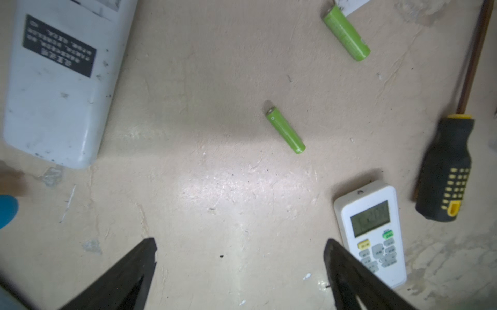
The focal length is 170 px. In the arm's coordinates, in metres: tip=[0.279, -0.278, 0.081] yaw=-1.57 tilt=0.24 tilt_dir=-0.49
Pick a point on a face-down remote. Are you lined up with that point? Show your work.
Face-down remote: at (59, 80)
Where the gripper would land: (228, 189)
Offset right in the picture ~ -0.105 m
Offset up in the picture ~ 0.084 m
Picture right, in the arm's axes = (cos(yaw), sin(yaw)) = (cos(-1.57), sin(-1.57)) = (0.001, -1.000)
Picture up, in the arm's axes = (-sin(yaw), cos(yaw)) = (1.000, 0.001)
Move = offset right * picture right + offset up * picture up = -0.105 * (0.001, -1.000) + 0.084 * (1.000, 0.001) = (0.084, 0.105) m
Goal = tip + move = (0.279, -0.278) + (0.084, 0.105) = (0.363, -0.173) m
Distance to move = sqrt(0.084**2 + 0.105**2) = 0.134 m
Lined up (within 0.02 m)? 0.134 >= 0.02, so no
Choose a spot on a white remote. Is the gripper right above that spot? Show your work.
White remote: at (372, 233)
Where the gripper would land: (228, 189)
Offset right in the picture ~ 0.144 m
Offset up in the picture ~ -0.048 m
Picture right, in the arm's axes = (cos(yaw), sin(yaw)) = (cos(-1.57), sin(-1.57)) = (0.001, -1.000)
Picture up, in the arm's axes = (-sin(yaw), cos(yaw)) = (1.000, 0.001)
Move = offset right * picture right + offset up * picture up = 0.144 * (0.001, -1.000) + (-0.048) * (1.000, 0.001) = (-0.048, -0.144) m
Goal = tip + move = (0.279, -0.278) + (-0.048, -0.144) = (0.231, -0.422) m
Distance to move = sqrt((-0.048)**2 + (-0.144)**2) = 0.152 m
Lined up (within 0.02 m)? 0.152 >= 0.02, so no
